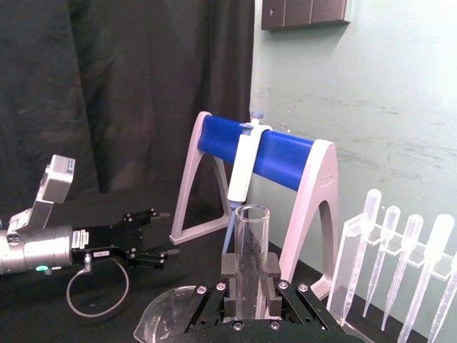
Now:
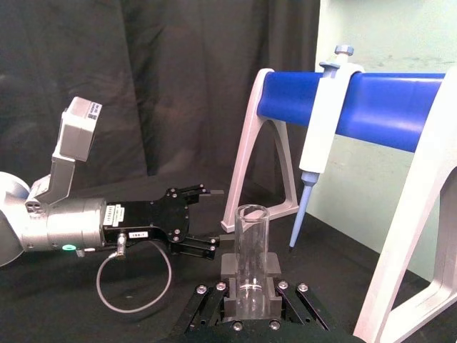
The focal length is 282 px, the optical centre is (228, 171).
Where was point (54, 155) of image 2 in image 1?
[37, 199]
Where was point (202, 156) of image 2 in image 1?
[151, 173]
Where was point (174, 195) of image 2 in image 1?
[130, 219]
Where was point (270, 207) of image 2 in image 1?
[212, 221]
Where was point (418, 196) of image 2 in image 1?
[298, 221]
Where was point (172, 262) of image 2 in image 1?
[129, 274]
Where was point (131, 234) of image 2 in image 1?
[95, 254]
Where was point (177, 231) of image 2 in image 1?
[133, 250]
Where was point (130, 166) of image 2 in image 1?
[82, 185]
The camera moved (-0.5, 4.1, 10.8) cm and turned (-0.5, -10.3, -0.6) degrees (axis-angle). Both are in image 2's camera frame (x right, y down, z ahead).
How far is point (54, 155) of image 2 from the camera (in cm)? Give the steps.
Same point in image 1: (37, 199)
Lens distortion: small
Without the rotation = (37, 199) rotated by (0.5, 10.3, 0.6) degrees = (103, 192)
Disparity in x = 103 - 54 = 49 px
Pixels from centre = 103 - 228 = -125 px
Depth = (focal length * move right - pixels from centre * move ahead) / disparity = (282 * (-0.5) - (-125) * 10.8) / 49 = (-141 - (-1350)) / 49 = 1209 / 49 = 24.7 cm
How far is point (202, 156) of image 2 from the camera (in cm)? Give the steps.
Same point in image 1: (151, 173)
Lens distortion: small
Without the rotation = (151, 173) rotated by (0.5, 10.3, 0.6) degrees = (203, 170)
Disparity in y = 170 - 156 = 14 px
Pixels from centre = 170 - 171 = -1 px
Depth = (focal length * move down - pixels from centre * move ahead) / disparity = (282 * 4.1 - (-1) * 10.8) / 14 = (1156.2 - (-10.8)) / 14 = 1167 / 14 = 83.4 cm
